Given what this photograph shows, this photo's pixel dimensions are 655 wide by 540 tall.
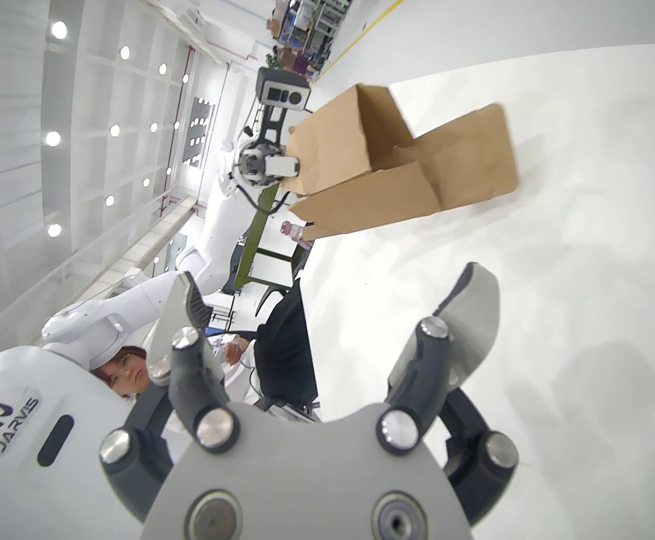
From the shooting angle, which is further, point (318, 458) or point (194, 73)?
point (194, 73)

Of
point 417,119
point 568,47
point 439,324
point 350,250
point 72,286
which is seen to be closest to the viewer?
point 439,324

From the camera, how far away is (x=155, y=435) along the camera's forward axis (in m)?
0.062

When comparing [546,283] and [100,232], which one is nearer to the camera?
[546,283]

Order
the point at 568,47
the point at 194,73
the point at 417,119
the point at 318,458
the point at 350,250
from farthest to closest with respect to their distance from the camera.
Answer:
the point at 194,73, the point at 568,47, the point at 350,250, the point at 417,119, the point at 318,458

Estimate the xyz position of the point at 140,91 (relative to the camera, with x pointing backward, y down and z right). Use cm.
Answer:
(-440.3, -311.3, -347.6)

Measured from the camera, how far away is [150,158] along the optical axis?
5.359 metres

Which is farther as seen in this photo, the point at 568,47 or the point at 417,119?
the point at 568,47

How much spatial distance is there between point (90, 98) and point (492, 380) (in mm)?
5684

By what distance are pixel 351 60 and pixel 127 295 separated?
317.5cm

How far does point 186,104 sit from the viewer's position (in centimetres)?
536.5

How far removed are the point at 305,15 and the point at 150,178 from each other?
4791 millimetres

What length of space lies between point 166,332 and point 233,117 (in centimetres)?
647.6

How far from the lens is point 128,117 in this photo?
436.4cm

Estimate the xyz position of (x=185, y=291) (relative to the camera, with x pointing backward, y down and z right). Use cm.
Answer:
(-9.9, 1.5, -5.6)

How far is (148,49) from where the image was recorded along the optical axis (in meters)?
4.155

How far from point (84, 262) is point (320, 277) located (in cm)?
584.5

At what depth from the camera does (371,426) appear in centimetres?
5.7

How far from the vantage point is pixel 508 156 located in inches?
7.59

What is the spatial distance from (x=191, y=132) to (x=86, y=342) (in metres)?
6.545

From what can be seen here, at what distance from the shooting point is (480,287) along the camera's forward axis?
0.264ft

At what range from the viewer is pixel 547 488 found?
0.136 m

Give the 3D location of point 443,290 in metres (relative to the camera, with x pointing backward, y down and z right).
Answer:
(-0.268, 0.039, 0.135)
